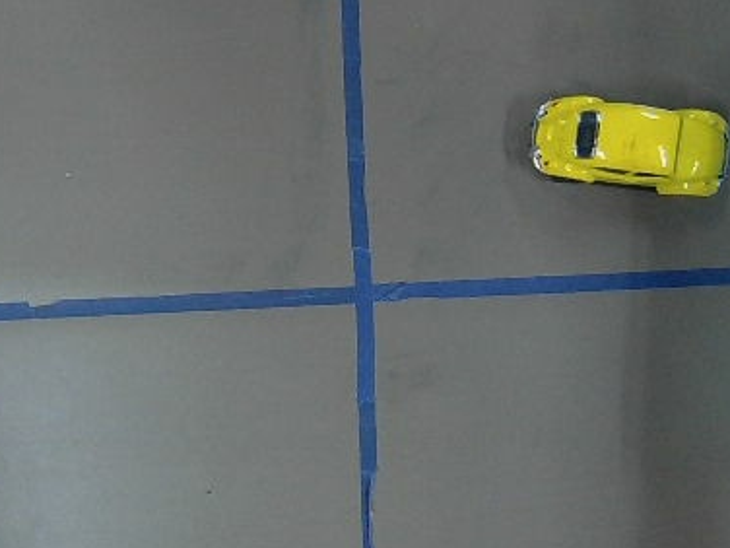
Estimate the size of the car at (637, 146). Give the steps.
True span: about 10.3 cm
Opposite edges: (532, 134), (726, 157)
Span in pixels = sqrt((726 - 532)^2 + (157 - 134)^2) = 195 px
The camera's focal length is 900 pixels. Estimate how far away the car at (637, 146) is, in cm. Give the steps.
Depth = focal length * true span / span in pixels = 900 * 10.3 / 195 = 47.5 cm
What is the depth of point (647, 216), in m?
0.520
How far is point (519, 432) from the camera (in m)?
0.523
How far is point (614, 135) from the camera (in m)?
0.480
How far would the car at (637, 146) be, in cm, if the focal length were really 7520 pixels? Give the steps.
Depth = focal length * true span / span in pixels = 7520 * 10.3 / 195 = 397.2 cm
